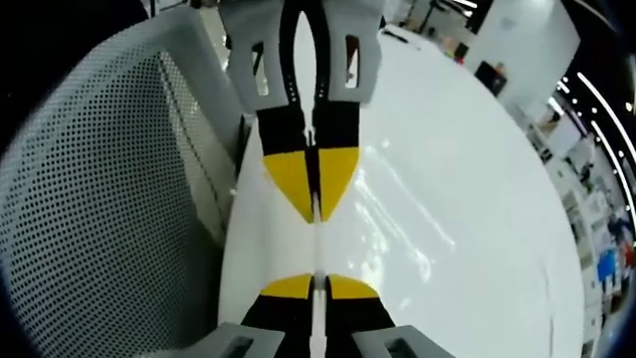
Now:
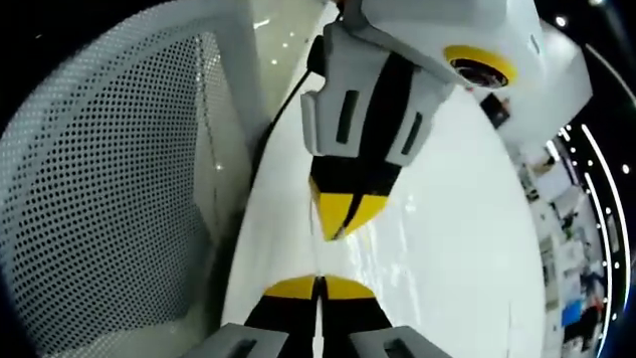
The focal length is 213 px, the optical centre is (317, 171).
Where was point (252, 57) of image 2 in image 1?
[214, 65]
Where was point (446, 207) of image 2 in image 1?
[452, 174]
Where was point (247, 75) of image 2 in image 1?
[212, 83]
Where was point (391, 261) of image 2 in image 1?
[398, 241]
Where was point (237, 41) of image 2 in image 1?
[194, 53]
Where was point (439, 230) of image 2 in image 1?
[449, 199]
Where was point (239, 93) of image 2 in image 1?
[208, 101]
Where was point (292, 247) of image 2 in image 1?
[283, 242]
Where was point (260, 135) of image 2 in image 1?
[237, 136]
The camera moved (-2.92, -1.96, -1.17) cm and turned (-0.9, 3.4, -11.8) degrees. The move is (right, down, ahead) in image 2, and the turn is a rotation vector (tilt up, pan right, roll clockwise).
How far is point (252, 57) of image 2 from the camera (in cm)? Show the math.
Same point in image 1: (214, 65)
Lens distortion: too large to triangulate
Estimated depth ≈ 19.7 cm
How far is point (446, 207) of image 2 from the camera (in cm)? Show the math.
Same point in image 1: (452, 174)
Lens distortion: too large to triangulate
Estimated depth ≈ 31.6 cm
